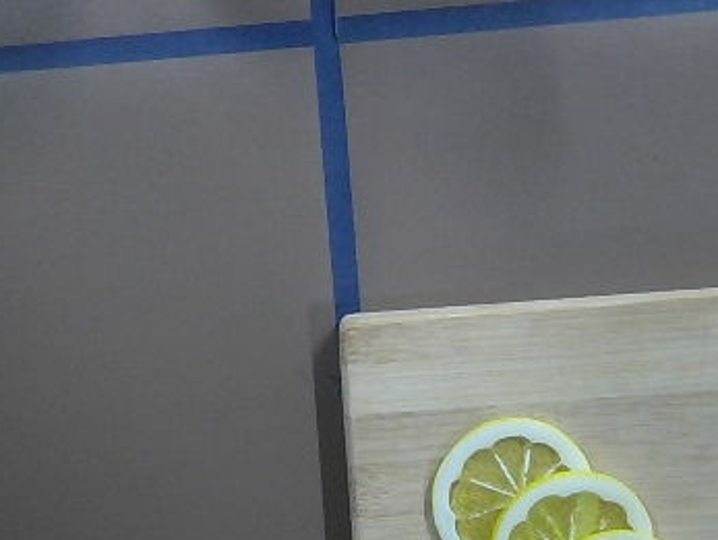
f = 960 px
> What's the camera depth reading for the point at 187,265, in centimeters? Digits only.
36.5
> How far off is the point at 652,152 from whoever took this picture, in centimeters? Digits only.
36.2
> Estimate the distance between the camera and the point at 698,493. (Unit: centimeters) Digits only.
34.9
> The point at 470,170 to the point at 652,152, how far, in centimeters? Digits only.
6.8
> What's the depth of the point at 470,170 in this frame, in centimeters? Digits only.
36.3
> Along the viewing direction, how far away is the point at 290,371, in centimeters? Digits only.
36.5
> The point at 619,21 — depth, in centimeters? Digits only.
36.2
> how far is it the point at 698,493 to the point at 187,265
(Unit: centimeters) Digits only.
20.7
